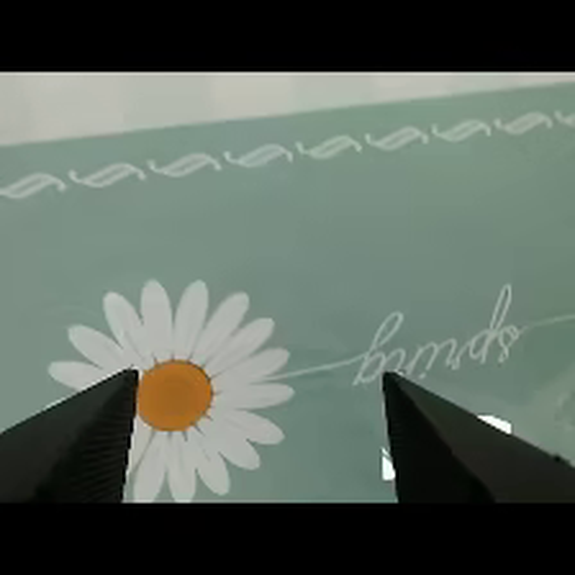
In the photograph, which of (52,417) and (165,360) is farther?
(165,360)

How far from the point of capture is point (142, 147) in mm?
277

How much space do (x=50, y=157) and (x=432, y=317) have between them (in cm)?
20.5

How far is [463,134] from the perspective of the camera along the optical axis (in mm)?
311

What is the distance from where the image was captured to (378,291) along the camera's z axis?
0.318 metres

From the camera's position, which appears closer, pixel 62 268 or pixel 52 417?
pixel 52 417

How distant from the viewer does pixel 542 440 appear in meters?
0.364

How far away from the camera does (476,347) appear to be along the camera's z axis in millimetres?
339

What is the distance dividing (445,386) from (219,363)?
12.8 centimetres

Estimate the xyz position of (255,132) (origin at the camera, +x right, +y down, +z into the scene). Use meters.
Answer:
(-0.006, -0.077, 0.287)

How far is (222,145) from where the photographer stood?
285 millimetres

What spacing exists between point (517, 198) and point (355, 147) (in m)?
0.095

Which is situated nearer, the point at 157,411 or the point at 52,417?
the point at 52,417

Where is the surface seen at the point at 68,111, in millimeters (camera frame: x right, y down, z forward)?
(-87, -81, 267)

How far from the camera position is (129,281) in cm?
28.7

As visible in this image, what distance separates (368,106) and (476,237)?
9.1 cm

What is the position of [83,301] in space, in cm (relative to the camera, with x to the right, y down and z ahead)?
(-8.5, 0.2, 28.4)

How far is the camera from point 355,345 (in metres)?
0.322

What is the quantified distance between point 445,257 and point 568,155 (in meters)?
0.086

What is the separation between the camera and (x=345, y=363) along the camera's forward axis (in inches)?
12.70

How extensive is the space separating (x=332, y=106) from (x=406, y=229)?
7.3cm
